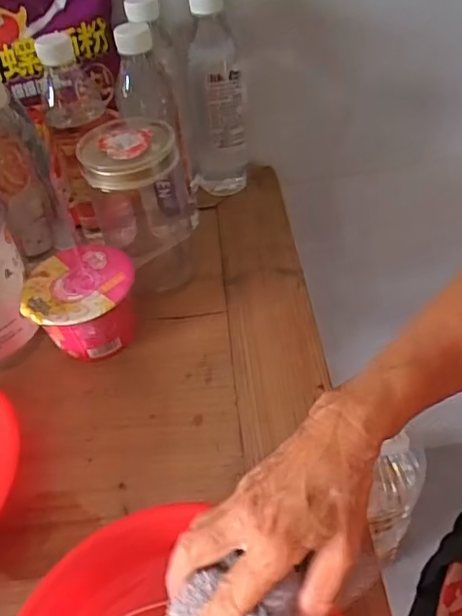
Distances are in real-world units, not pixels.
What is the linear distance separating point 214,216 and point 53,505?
1.143 ft

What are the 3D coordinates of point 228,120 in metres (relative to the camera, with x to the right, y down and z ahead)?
(-0.003, -0.216, 0.625)

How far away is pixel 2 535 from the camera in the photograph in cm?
40.8

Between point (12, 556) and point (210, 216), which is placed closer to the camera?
point (12, 556)

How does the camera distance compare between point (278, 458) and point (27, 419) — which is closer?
point (278, 458)

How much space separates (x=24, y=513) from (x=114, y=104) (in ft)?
1.33

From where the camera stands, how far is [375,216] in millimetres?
828

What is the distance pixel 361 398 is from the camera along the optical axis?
1.058 feet

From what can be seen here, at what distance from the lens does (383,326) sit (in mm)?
1008

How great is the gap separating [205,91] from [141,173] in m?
0.20

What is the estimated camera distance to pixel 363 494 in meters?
0.30

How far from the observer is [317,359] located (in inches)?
19.17

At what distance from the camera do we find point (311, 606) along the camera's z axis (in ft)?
1.01

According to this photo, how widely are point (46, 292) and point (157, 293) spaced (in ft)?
0.39

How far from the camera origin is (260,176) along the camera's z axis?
67.4 centimetres

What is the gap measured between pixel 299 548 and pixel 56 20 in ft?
1.67

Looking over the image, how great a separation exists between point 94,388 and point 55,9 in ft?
1.22

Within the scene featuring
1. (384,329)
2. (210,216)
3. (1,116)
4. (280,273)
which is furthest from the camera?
(384,329)

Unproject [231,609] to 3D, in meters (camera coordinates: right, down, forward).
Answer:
(0.000, 0.160, 0.303)

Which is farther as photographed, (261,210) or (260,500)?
(261,210)

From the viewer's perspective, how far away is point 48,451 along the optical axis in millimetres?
450

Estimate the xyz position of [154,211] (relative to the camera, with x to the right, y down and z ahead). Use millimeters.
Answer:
(-85, -109, 611)

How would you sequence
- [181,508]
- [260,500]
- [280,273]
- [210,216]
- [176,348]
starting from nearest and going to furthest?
[260,500], [181,508], [176,348], [280,273], [210,216]
